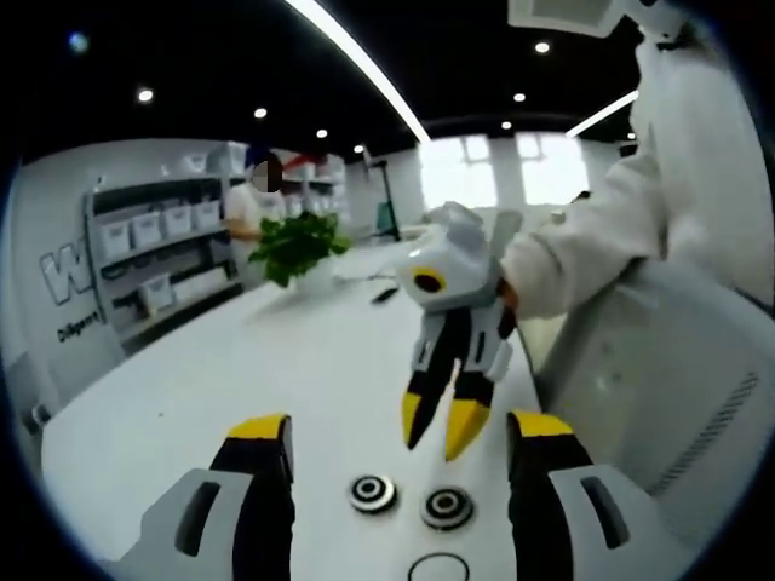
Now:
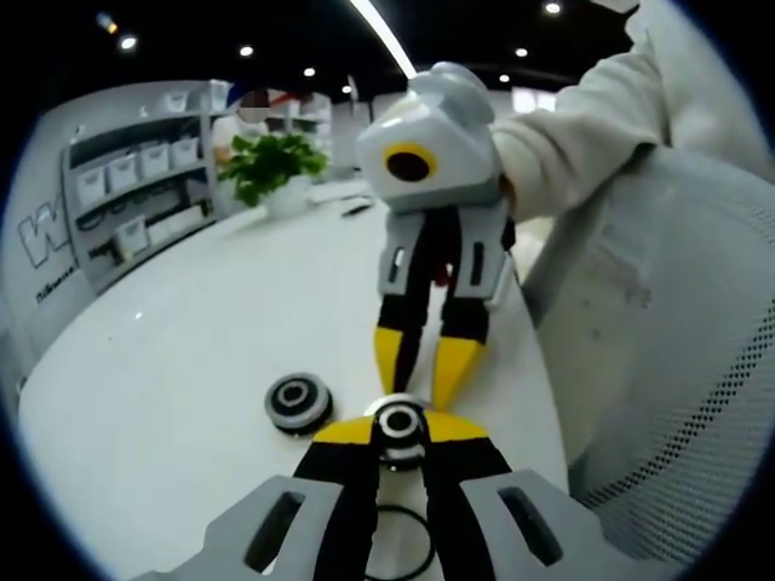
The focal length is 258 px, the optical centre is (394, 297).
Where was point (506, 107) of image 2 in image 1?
[511, 153]
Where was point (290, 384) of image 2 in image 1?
[365, 481]
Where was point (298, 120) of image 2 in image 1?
[314, 183]
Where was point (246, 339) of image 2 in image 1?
[311, 437]
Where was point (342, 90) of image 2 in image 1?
[354, 149]
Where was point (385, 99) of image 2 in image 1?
[397, 160]
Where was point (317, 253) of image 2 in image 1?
[357, 348]
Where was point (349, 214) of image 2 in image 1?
[379, 300]
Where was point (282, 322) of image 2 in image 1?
[341, 423]
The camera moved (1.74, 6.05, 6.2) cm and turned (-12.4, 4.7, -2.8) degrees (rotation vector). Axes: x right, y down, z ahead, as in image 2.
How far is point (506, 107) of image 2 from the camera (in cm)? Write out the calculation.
In image 1: (511, 153)
Lens distortion: too large to triangulate
Depth by eye: about 355.8 cm
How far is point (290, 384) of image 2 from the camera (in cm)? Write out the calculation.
In image 1: (365, 481)
Lens distortion: too large to triangulate
Depth by eye: about 14.4 cm
